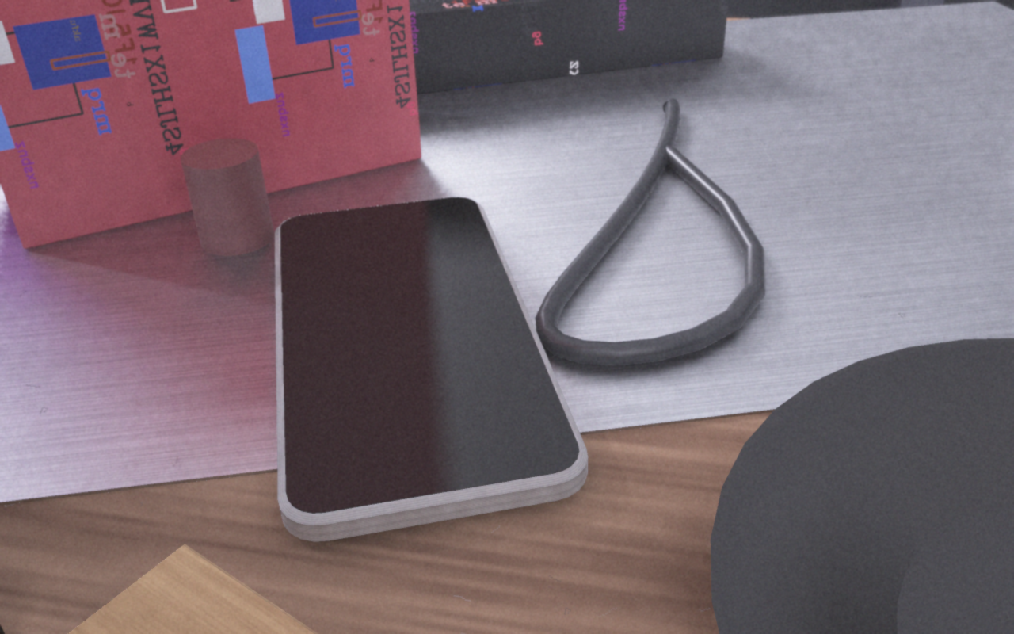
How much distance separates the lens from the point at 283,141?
34.0cm

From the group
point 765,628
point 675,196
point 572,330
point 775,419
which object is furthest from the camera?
point 675,196

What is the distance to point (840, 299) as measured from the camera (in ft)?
0.909

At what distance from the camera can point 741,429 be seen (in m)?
0.231

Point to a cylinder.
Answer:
(228, 196)

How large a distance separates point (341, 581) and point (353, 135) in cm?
20.2

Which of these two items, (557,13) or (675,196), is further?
(557,13)

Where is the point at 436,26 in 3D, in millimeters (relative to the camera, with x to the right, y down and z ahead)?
(-32, -131, 416)

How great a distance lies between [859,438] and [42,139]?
26.3 cm

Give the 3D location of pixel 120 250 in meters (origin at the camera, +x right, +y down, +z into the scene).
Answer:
(-0.131, -0.022, 0.314)

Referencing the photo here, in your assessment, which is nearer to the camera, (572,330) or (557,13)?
(572,330)

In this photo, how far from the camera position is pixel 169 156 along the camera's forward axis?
1.061 feet

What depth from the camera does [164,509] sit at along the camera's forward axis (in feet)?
0.700

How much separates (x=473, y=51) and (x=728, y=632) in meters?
0.327

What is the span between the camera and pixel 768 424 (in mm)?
200

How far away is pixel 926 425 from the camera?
21.1cm

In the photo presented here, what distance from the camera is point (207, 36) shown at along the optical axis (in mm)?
310
